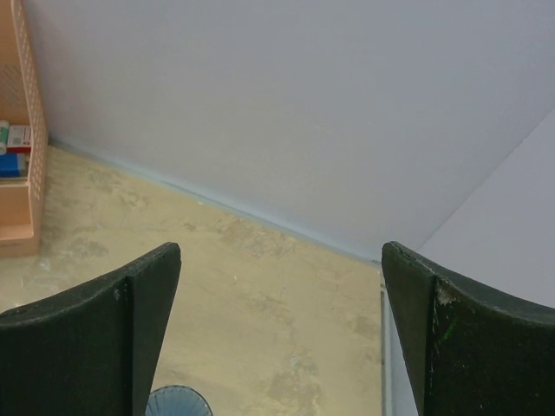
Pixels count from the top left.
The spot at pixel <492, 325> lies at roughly 7.1 centimetres from the camera.
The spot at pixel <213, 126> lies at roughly 62.8 centimetres from the camera.
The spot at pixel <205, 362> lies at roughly 49.8 centimetres from the camera.
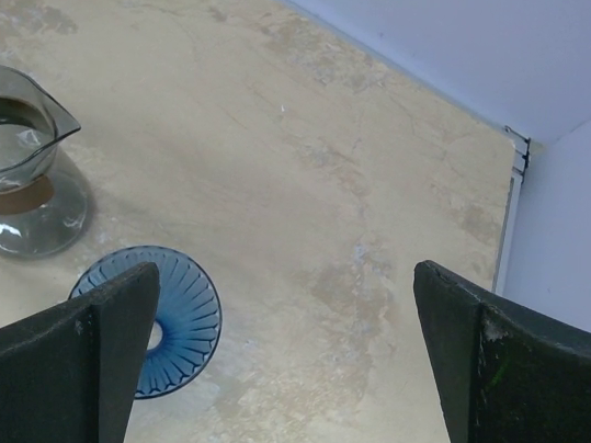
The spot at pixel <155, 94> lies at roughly 42.0 centimetres from the camera.
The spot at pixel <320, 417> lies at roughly 35.6 centimetres from the camera.
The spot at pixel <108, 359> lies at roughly 10.7 centimetres from the camera.
